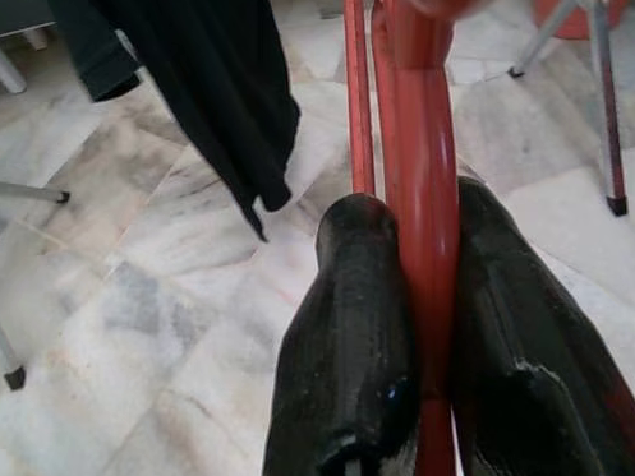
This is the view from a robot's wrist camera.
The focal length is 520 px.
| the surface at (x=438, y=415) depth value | 0.071 meters |
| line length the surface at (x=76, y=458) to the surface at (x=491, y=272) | 0.912 meters |
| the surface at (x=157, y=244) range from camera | 1.034 meters |
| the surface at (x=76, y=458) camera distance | 0.815 meters |
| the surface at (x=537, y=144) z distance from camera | 0.954 meters |
